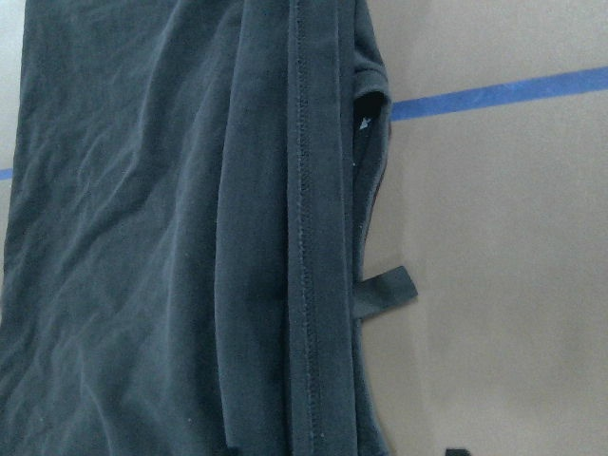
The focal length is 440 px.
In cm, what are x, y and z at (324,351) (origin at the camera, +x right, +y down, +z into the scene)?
(0.8, 5.4, 19.0)

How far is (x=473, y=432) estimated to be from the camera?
18.4 centimetres

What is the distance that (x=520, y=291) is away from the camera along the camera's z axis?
0.185 metres

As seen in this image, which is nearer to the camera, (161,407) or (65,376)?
(161,407)

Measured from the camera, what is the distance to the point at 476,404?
0.186 m

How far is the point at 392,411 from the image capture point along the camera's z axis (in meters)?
0.201

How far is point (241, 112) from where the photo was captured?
8.87 inches

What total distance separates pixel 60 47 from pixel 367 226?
31.2 centimetres

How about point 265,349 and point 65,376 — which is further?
point 65,376

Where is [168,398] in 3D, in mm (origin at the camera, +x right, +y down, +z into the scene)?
(-70, 89, 226)

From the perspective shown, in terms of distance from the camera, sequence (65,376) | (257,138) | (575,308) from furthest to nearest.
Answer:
1. (65,376)
2. (257,138)
3. (575,308)

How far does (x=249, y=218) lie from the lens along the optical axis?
0.713ft

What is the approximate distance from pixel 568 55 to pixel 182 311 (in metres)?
0.218

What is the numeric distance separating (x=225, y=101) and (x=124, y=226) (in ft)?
0.371

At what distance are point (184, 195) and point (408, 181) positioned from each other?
0.413ft

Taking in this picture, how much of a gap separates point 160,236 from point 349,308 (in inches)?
5.63

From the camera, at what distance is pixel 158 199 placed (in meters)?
0.286

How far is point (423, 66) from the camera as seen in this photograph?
21.8cm

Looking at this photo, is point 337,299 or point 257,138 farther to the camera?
point 257,138

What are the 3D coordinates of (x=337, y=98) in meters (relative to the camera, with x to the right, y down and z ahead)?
(0.016, -0.062, 0.213)

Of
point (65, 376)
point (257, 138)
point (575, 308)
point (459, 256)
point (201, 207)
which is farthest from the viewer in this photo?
point (65, 376)

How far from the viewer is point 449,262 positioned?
0.652 feet

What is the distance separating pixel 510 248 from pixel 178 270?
16.6 centimetres
